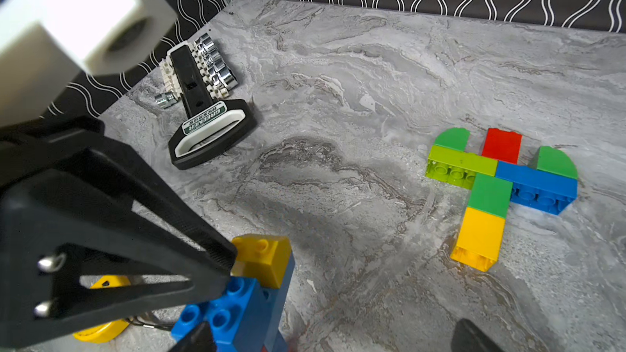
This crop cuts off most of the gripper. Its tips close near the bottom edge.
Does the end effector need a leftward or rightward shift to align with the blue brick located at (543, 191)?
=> For the blue brick located at (543, 191), it's right.
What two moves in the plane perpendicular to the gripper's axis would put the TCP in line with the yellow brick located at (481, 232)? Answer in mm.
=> It's 125 millimetres to the right and 46 millimetres down in the gripper's frame.
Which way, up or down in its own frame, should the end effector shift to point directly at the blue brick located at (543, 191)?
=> For pointing at the blue brick located at (543, 191), the required vertical shift in the gripper frame is down.
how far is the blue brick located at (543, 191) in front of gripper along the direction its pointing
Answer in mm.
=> Approx. 156 millimetres.
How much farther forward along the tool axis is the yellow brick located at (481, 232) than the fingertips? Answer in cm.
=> Roughly 12.6 centimetres ahead of the tips.
